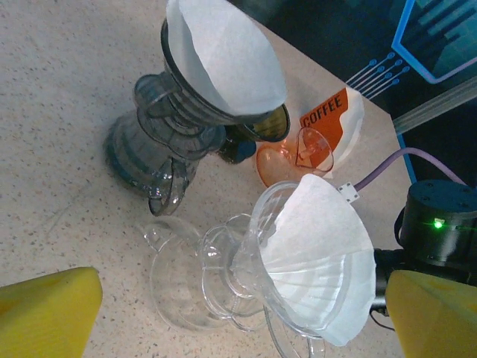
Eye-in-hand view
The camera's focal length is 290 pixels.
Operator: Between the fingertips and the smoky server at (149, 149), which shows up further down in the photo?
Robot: The fingertips
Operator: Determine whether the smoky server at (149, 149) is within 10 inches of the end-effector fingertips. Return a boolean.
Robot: True
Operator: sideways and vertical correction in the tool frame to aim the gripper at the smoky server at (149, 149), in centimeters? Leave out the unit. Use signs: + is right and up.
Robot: (-9.0, -2.8)
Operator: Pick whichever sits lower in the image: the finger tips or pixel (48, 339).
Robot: Pixel (48, 339)
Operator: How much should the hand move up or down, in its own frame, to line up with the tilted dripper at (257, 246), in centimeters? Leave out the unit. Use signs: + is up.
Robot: -3.2
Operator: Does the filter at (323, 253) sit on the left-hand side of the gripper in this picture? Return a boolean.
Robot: False
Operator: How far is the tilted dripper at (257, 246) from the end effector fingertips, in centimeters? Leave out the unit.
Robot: 6.6
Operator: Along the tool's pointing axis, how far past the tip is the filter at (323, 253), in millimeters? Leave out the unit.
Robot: 112
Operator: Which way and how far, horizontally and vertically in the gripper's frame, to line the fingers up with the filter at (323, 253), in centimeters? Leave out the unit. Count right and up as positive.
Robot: (6.5, -8.5)
